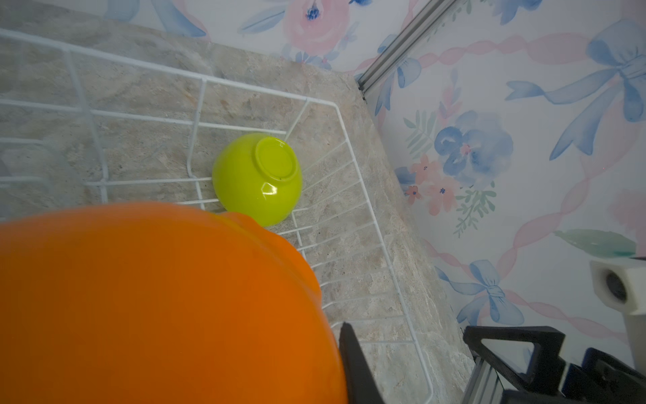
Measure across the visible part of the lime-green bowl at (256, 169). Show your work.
Actual span ≈ 10.0 cm
Edge pixels: (217, 158), (299, 195)
Apparent span = √((299 − 217)² + (195 − 158)²) = 90 px
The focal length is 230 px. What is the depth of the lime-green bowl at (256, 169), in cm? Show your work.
Distance = focal length × actual span / apparent span = 230 × 10.0 / 90 = 25.6 cm
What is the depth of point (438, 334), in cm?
46.0
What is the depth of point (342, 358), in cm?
7.1
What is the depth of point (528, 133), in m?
0.423
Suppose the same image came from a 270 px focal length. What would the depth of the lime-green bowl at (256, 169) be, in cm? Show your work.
Distance = focal length × actual span / apparent span = 270 × 10.0 / 90 = 30.0 cm
